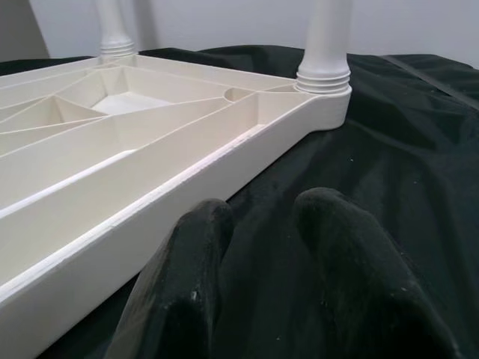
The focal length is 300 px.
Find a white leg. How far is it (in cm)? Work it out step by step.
Pixel: (323, 71)
Edges: (306, 45), (347, 47)
Size in pixels = sqrt((347 - 306)^2 + (47 - 45)^2) = 41 px
Real size: about 3.1 cm
Depth = focal length * real size / size in pixels = 300 * 3.1 / 41 = 22.7 cm
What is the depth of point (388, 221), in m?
0.15
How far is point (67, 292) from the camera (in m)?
0.11
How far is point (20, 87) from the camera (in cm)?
32.0
